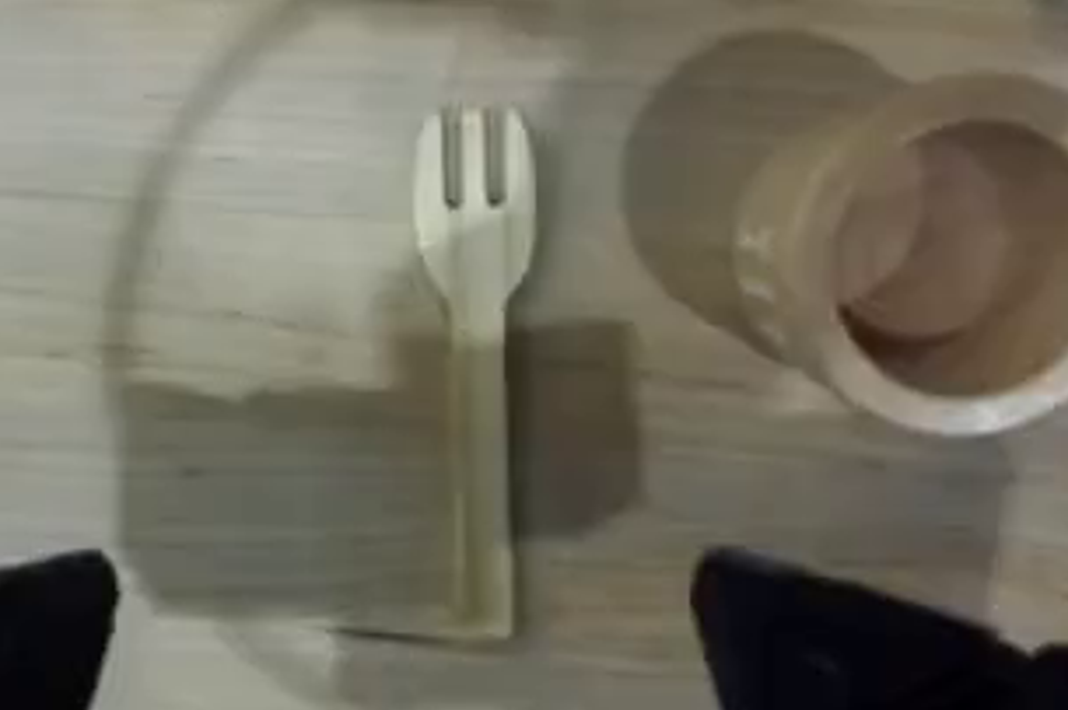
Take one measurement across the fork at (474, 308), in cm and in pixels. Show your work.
Physical size ≈ 11.3 cm
Endpoints: (474, 110), (474, 638)
Size in pixels = 638 − 110 = 528 px
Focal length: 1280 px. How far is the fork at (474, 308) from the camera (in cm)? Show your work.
Depth = focal length × physical size ÷ size in pixels = 1280 × 11.3 ÷ 528 = 27.4 cm
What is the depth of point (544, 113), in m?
0.26
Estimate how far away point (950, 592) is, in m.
0.28
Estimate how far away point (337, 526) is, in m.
0.28
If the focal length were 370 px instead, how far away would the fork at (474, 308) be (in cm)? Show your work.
Depth = focal length × physical size ÷ size in pixels = 370 × 11.3 ÷ 528 = 7.9 cm
